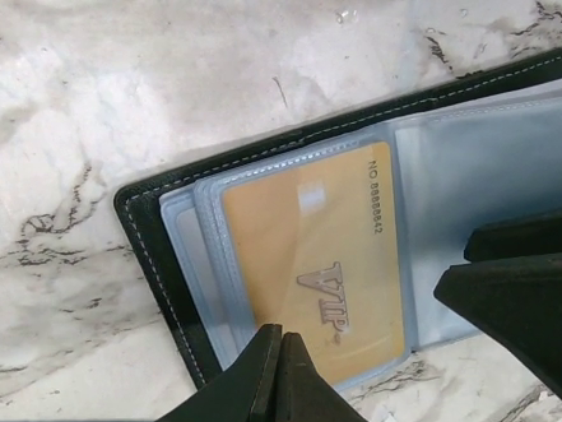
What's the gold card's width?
54mm.
